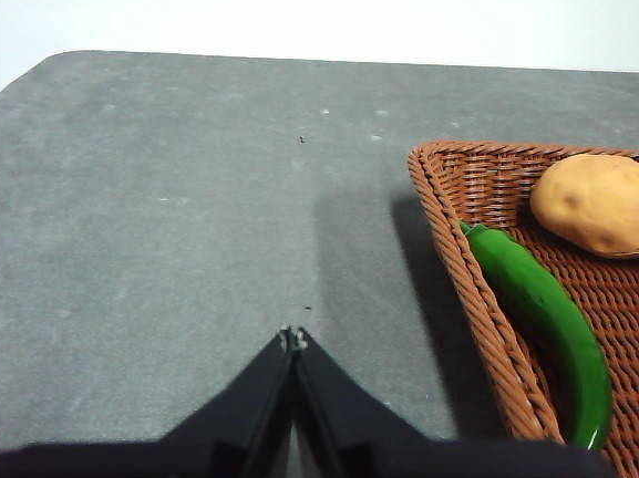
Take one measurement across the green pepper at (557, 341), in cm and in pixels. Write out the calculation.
Actual size ≈ 12.5 cm
Edges: (502, 231), (606, 439)
Apparent size = √((606 − 502)² + (439 − 231)²) = 233 px
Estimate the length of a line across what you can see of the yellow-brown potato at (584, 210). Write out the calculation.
Actual size ≈ 6.2 cm
Edges: (584, 154), (584, 249)
Apparent size = 249 − 154 = 95 px
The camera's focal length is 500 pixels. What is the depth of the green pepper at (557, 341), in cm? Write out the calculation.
Depth = focal length × actual size ÷ apparent size = 500 × 12.5 ÷ 233 = 26.8 cm
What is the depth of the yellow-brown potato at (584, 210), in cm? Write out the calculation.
Depth = focal length × actual size ÷ apparent size = 500 × 6.2 ÷ 95 = 32.6 cm
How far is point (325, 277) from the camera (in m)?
0.331
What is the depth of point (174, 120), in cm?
52.7
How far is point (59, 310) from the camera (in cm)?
29.5
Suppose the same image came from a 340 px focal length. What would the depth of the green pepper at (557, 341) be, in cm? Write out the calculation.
Depth = focal length × actual size ÷ apparent size = 340 × 12.5 ÷ 233 = 18.2 cm
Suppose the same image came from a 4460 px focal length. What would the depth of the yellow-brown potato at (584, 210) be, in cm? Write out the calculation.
Depth = focal length × actual size ÷ apparent size = 4460 × 6.2 ÷ 95 = 291.1 cm
